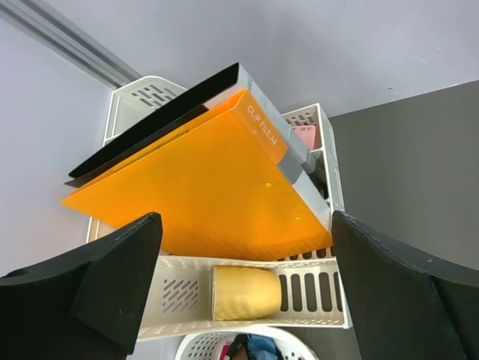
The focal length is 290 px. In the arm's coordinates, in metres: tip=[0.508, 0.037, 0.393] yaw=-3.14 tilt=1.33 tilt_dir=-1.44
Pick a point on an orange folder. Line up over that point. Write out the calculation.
Orange folder: pixel (209, 195)
Where the gripper would land: (361, 281)
Offset right in the picture ≈ -0.118 m
Offset up in the picture ≈ 0.080 m
Picture right, in the arm's axes = (cos(yaw), sin(yaw)) = (cos(-3.14), sin(-3.14)) = (-1.000, -0.002)
Picture up, in the arm's axes = (-sin(yaw), cos(yaw)) = (0.002, -1.000)
Move = offset right × picture right + offset up × picture up = -0.118 × (-1.000, -0.002) + 0.080 × (0.002, -1.000) = (0.118, -0.080) m
New position = tip + move = (0.508, 0.037) + (0.118, -0.080) = (0.626, -0.043) m
Distance to move = √(0.118² + (-0.080)²) = 0.143 m
Lined up before moving (within 0.02 m)? 0.143 ≥ 0.02, so no
